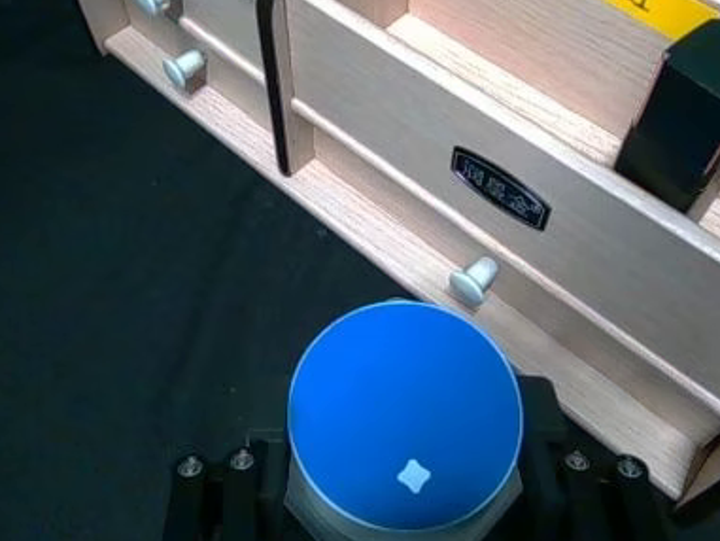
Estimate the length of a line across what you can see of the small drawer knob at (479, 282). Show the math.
Actual span ≈ 1.4 cm
Endpoints: (456, 294), (497, 274)
Span in the image = √((497 − 456)² + (294 − 274)²) = 46 px
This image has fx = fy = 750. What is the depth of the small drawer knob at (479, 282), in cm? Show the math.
Distance from the camera = focal length × actual span / span in the image = 750 × 1.4 / 46 = 22.8 cm
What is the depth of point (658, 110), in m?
0.15
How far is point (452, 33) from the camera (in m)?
0.26
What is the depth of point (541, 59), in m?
0.23
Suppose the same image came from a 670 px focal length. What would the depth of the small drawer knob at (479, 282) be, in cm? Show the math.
Distance from the camera = focal length × actual span / span in the image = 670 × 1.4 / 46 = 20.4 cm
